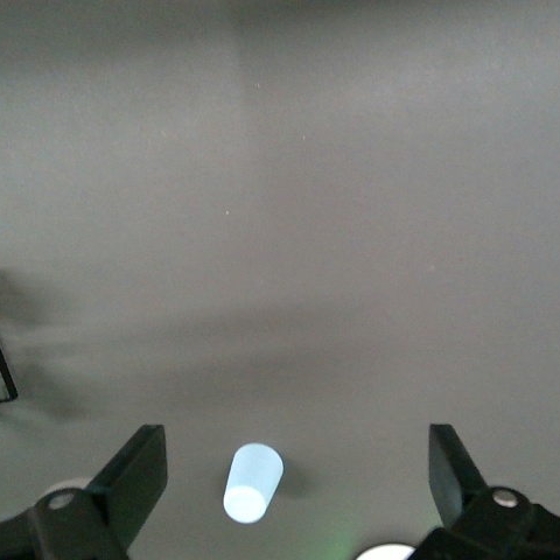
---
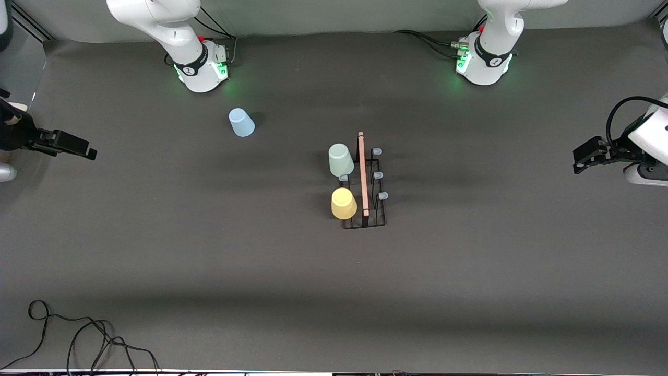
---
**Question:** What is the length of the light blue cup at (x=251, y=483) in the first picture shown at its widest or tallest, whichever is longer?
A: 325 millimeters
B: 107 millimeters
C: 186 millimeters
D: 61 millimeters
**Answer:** B

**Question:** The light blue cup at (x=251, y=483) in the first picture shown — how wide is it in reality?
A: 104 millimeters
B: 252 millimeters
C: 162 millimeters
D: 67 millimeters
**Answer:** D

